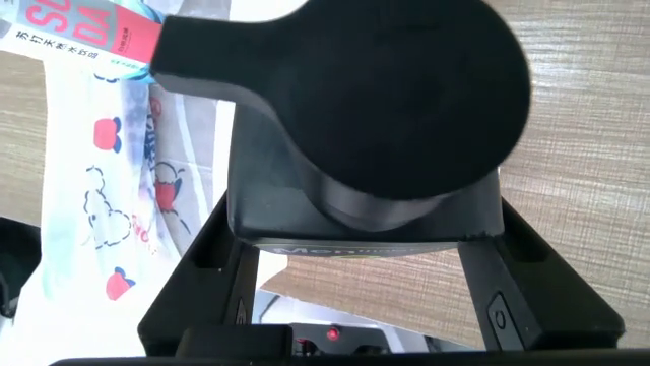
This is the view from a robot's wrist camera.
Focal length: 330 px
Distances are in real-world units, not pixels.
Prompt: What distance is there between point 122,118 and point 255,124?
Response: 278 millimeters.

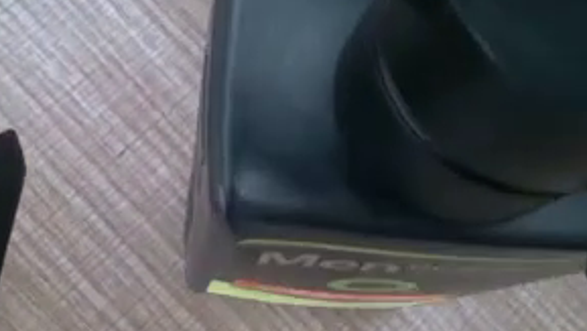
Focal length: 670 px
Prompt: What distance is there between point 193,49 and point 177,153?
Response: 32 millimeters.

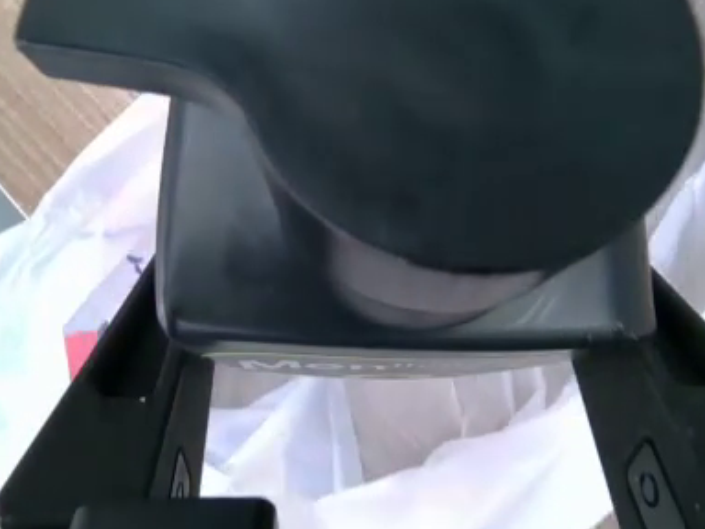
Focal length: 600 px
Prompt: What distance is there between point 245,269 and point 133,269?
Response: 157 millimeters.

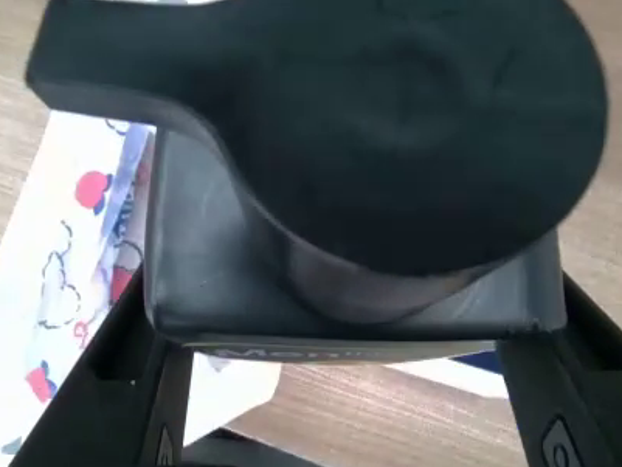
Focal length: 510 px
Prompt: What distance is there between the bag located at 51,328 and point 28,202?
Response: 86 millimeters.

